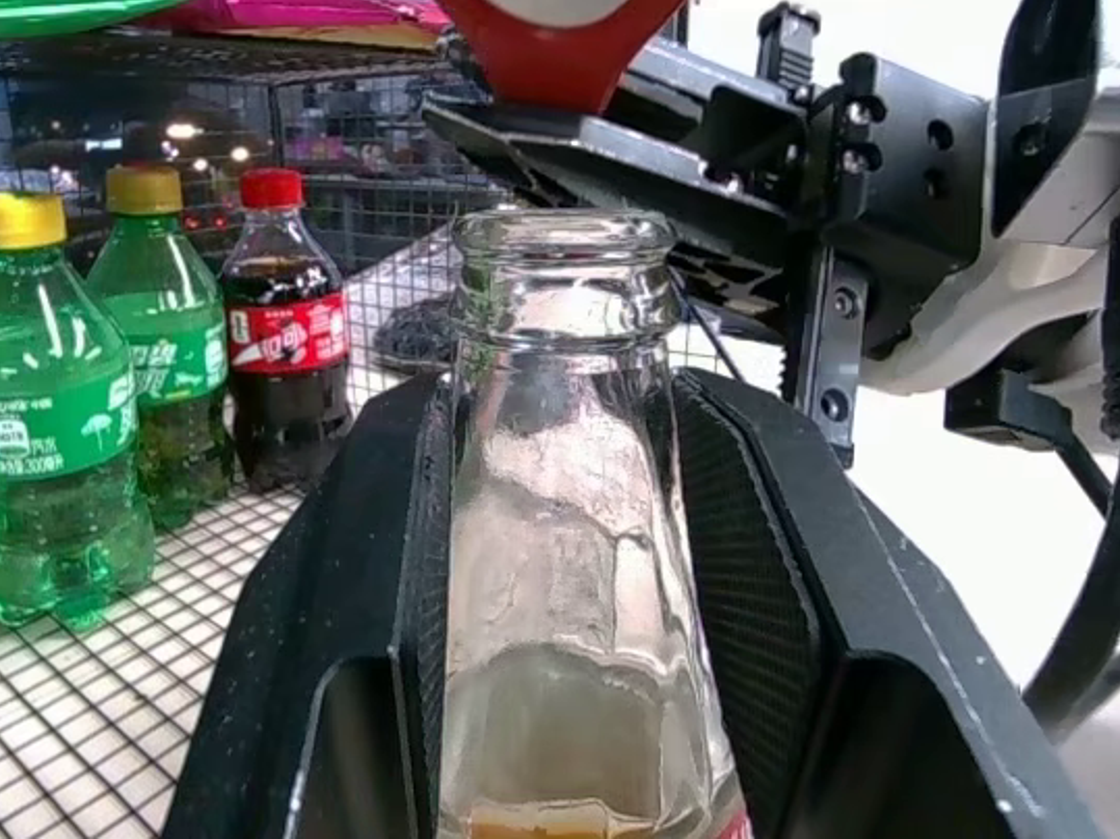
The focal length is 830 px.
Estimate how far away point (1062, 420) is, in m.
0.16
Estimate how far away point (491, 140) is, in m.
0.13
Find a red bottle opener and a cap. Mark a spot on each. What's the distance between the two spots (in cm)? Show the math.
Red bottle opener: at (555, 17), depth ≈ 11.2 cm
Cap: at (5, 221), depth ≈ 26.9 cm
Difference across the image ≈ 16.9 cm
Depth difference = 26.9 − 11.2 = 15.7 cm
Straight-line distance = √(difference across the image² + depth difference²) = √(16.9² + 15.7²) = 23.1 cm
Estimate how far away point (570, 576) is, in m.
0.10
